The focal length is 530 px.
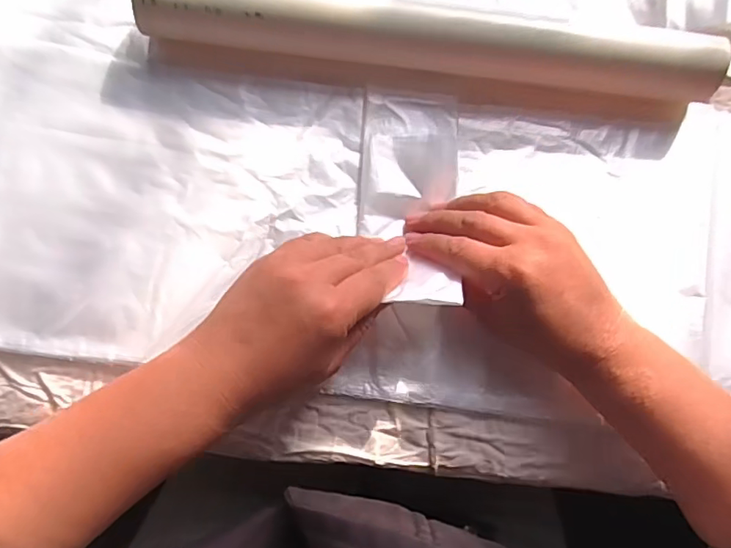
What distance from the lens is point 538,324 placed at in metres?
0.283

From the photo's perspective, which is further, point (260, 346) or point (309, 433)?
point (309, 433)

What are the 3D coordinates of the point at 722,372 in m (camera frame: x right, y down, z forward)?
(0.226, 0.063, 0.337)

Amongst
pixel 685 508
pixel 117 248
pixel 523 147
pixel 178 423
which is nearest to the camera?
pixel 178 423

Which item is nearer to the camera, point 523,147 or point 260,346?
point 260,346

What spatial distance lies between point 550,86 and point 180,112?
0.239 metres

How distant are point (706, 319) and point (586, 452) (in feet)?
0.380

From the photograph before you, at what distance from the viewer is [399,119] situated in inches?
13.69

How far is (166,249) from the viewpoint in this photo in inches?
12.64

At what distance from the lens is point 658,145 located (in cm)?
36.1

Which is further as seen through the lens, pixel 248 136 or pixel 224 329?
pixel 248 136

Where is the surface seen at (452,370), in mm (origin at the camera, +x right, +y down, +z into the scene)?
(53, 60, 324)

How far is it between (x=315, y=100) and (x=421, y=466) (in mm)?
244

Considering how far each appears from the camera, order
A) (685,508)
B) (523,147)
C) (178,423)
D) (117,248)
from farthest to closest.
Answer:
(523,147) > (117,248) > (685,508) > (178,423)

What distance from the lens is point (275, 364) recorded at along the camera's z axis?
0.251 metres

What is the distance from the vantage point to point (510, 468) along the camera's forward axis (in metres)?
0.326

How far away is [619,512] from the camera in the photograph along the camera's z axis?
471mm

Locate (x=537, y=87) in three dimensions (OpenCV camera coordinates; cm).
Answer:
(11.2, -12.1, 35.3)

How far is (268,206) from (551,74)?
0.201 meters

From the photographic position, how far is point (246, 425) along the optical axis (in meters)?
0.313

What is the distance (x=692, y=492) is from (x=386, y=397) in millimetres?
167

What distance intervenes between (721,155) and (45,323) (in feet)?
1.457

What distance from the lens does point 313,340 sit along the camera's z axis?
251 mm
